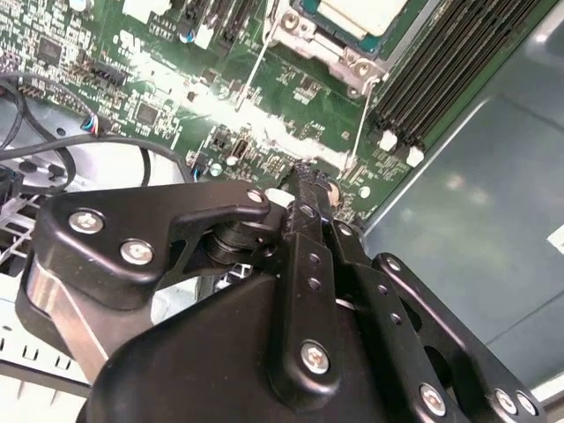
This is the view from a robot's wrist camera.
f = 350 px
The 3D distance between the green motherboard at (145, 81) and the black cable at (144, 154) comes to 5cm.
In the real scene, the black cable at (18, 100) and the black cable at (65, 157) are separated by 4cm, point to point.
